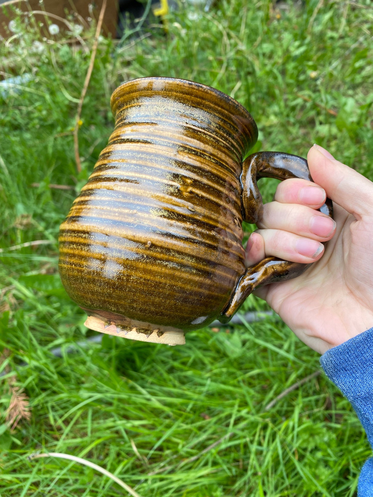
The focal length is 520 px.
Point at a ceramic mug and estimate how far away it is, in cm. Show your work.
Position in the image: (170, 212)
Opposite edges: (131, 336), (212, 89)
Span in the image = √((212 - 131)² + (336 - 89)²) = 260 px
Actual span ≈ 12.0 cm
Distance = focal length × actual span / span in the image = 520 × 12.0 / 260 = 24.0 cm
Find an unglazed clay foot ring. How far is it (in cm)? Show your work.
Position in the image: (135, 333)
Opposite edges: (84, 323), (184, 341)
Span in the image = √((184 - 84)² + (341 - 323)²) = 102 px
Actual span ≈ 4.9 cm
Distance = focal length × actual span / span in the image = 520 × 4.9 / 102 = 25.0 cm
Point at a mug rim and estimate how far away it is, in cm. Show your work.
Position in the image: (194, 85)
Opposite edges: (121, 83), (253, 117)
Span in the image = √((253 - 121)² + (117 - 83)²) = 136 px
Actual span ≈ 6.5 cm
Distance = focal length × actual span / span in the image = 520 × 6.5 / 136 = 24.9 cm
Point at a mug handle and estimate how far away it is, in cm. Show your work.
Position in the image: (255, 211)
Opposite edges: (227, 322), (279, 152)
Span in the image = √((279 - 227)² + (322 - 152)²) = 178 px
Actual span ≈ 9.3 cm
Distance = focal length × actual span / span in the image = 520 × 9.3 / 178 = 27.2 cm
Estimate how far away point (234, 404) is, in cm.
36.5
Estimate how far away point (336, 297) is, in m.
0.301
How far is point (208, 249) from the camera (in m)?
0.237
